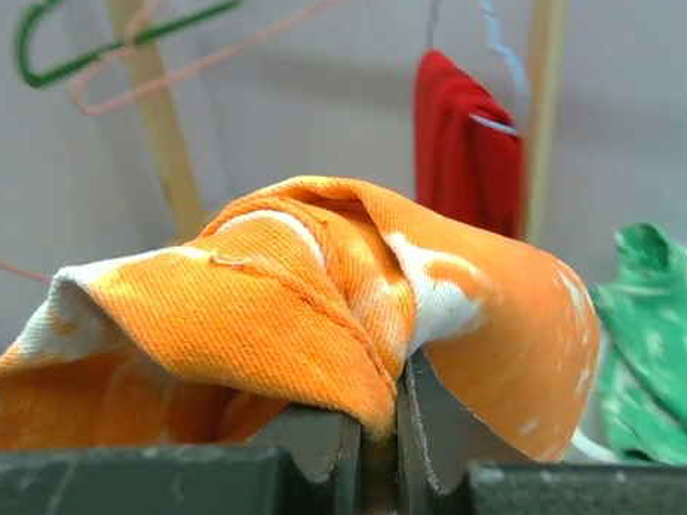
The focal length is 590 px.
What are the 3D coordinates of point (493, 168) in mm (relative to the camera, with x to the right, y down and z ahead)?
(146, -86, 561)

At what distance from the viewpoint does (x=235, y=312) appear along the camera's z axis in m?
0.10

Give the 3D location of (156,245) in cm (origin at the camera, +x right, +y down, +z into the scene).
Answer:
(-30.8, -1.9, 99.1)

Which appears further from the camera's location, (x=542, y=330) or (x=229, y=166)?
(x=229, y=166)

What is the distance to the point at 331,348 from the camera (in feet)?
0.32

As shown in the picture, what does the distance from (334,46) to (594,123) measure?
0.37 metres

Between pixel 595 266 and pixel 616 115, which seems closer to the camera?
pixel 616 115

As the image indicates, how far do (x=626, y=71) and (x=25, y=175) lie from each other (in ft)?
2.45

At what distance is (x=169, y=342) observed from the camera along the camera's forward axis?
0.09 meters

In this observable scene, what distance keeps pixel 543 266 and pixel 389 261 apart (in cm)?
8.1

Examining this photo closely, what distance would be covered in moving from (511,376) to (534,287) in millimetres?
27

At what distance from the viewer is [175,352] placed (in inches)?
3.65

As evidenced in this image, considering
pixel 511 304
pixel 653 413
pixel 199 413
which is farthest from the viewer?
pixel 653 413

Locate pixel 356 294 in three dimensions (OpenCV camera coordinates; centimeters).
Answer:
(0.3, 0.7, 11.0)

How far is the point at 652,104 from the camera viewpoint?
0.63 metres

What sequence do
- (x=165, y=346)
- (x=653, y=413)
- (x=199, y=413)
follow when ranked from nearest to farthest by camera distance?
1. (x=165, y=346)
2. (x=199, y=413)
3. (x=653, y=413)

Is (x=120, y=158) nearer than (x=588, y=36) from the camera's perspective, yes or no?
No

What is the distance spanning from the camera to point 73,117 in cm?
82.0

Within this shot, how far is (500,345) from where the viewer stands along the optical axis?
0.15 m

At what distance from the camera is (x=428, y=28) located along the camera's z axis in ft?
2.38

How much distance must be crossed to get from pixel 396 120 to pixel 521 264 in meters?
0.69

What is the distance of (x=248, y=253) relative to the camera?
10.6 centimetres

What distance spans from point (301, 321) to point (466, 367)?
2.57 inches
